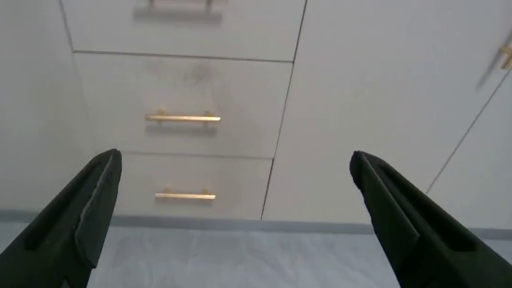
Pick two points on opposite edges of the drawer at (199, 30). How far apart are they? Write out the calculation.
Physical size ≈ 38.8 cm
Edge pixels: (70, 30), (298, 30)
Size in the image = 298 − 70 = 228 px
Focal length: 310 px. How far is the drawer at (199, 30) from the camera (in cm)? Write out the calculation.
Depth = focal length × physical size ÷ size in the image = 310 × 38.8 ÷ 228 = 52.8 cm
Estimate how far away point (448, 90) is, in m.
0.587
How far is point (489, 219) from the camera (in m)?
0.848
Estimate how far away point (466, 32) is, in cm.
51.5
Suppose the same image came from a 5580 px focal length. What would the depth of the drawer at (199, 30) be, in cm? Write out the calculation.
Depth = focal length × physical size ÷ size in the image = 5580 × 38.8 ÷ 228 = 949.6 cm
